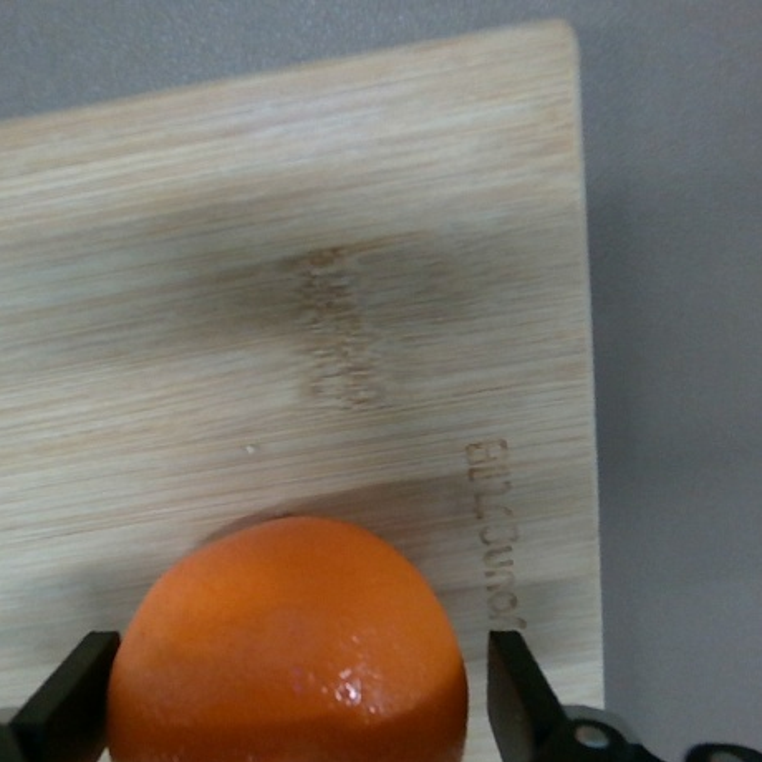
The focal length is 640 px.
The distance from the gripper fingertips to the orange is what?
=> 5.0 centimeters
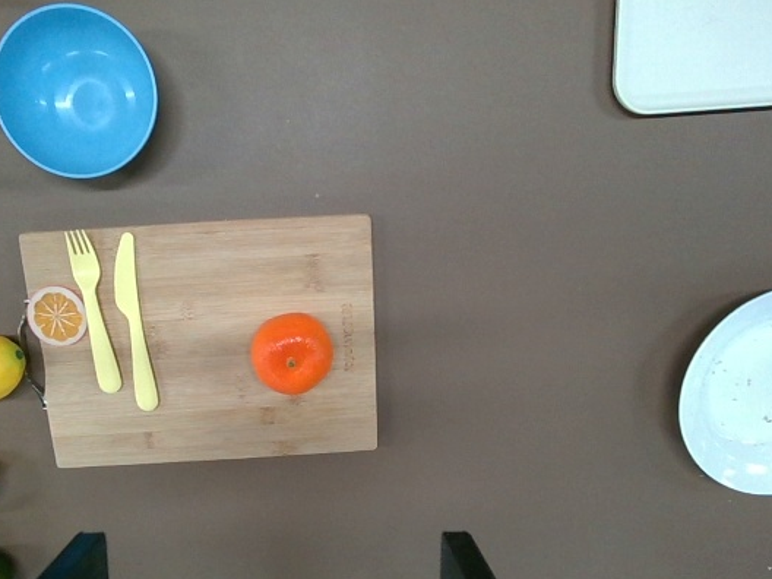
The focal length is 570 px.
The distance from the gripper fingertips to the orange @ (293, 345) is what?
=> 33.8 centimeters
